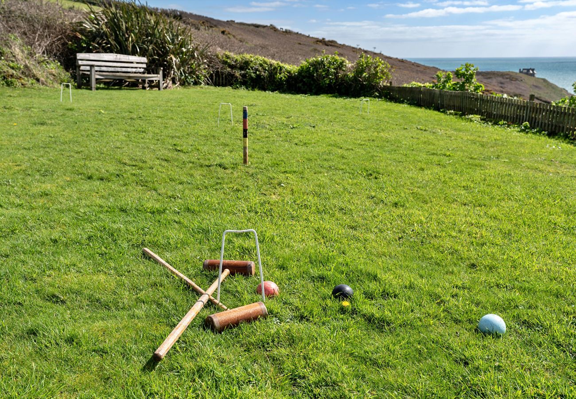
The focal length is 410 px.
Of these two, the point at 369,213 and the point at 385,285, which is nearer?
the point at 385,285

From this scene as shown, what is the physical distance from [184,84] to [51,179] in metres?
14.2

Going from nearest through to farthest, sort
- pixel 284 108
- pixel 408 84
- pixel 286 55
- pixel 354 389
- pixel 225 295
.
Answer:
pixel 354 389 → pixel 225 295 → pixel 284 108 → pixel 408 84 → pixel 286 55

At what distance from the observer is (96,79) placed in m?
16.4

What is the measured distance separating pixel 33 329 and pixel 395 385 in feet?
8.34

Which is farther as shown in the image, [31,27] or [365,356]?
[31,27]

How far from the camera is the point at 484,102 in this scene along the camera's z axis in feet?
45.1

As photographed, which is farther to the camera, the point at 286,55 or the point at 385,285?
the point at 286,55

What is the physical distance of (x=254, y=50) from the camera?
965 inches

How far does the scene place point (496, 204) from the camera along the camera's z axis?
5.61 meters

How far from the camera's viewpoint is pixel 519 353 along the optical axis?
2816mm

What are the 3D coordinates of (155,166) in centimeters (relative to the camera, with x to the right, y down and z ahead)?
(-217, -53, 675)

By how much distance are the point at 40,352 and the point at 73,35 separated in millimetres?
18172

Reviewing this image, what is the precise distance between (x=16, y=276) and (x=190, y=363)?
201 cm

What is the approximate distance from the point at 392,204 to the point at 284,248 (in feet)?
6.71

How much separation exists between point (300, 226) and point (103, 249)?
213 cm

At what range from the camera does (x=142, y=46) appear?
58.2 feet

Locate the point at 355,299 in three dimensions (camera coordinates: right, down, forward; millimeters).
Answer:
(554, 822, 3400)

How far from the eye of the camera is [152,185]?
5977 millimetres

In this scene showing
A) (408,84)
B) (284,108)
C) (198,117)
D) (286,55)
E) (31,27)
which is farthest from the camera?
(286,55)

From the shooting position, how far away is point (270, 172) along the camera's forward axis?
6719mm

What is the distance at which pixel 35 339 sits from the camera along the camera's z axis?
113 inches

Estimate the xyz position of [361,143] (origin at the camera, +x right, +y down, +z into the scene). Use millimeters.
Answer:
(1581, -1199, 8875)
